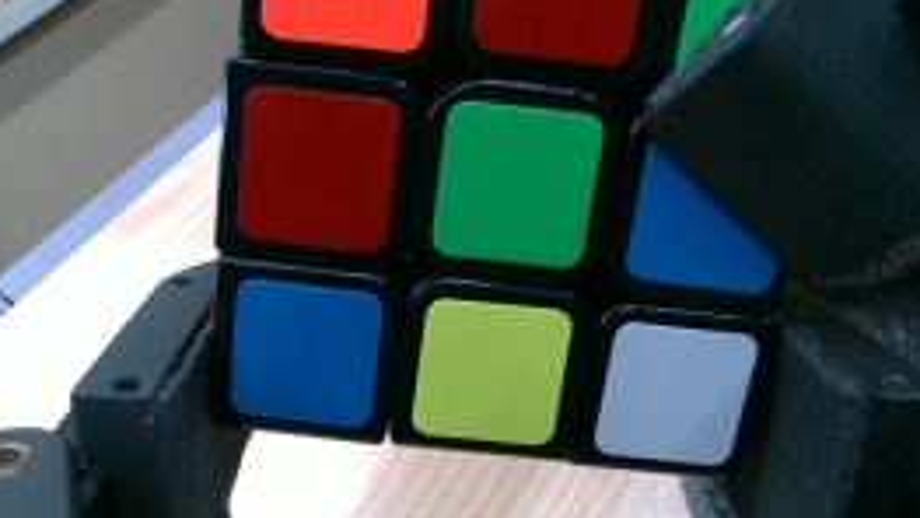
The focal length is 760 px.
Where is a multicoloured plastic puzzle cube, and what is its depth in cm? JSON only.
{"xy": [498, 292], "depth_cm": 8.4}
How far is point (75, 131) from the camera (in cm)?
152.8
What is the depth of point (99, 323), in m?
0.410
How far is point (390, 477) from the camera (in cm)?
24.0
